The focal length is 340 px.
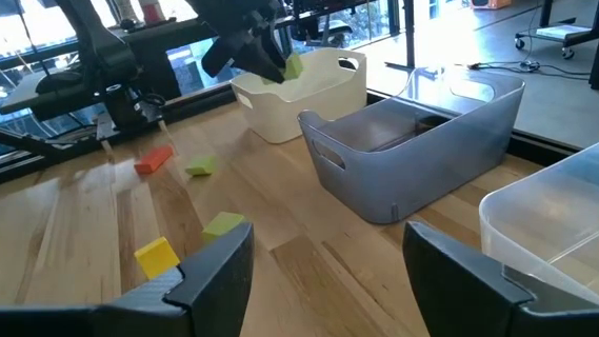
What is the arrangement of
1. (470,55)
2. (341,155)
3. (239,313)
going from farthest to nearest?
(470,55) → (341,155) → (239,313)

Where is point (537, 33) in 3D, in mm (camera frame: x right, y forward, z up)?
(2062, 2958, 1172)

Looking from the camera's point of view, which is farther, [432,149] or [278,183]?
[278,183]

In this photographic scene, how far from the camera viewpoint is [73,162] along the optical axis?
61.8cm

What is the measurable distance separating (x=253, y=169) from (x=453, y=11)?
16.365 ft

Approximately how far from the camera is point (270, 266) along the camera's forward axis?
0.980 feet

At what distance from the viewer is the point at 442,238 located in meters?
0.091

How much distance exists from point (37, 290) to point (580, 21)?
167.61 inches

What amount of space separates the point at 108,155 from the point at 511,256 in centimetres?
63.3

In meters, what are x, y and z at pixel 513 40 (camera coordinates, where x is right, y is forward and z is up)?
(2.139, 3.418, 1.280)

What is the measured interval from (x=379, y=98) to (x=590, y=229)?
1.105 feet

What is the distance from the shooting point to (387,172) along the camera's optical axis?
281 mm

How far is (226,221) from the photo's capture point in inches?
12.59

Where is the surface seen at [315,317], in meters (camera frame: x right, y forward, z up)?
(0.012, 0.247, -0.109)

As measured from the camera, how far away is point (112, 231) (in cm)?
39.9

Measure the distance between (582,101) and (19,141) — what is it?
2.857 metres

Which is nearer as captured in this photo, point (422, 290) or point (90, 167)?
point (422, 290)

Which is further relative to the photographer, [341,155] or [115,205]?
[115,205]

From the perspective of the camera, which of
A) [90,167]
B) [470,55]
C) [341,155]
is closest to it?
[341,155]

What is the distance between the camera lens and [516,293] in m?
0.062

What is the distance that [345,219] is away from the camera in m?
0.335

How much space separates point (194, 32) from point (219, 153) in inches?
27.14

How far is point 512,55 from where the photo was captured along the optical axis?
10.026ft
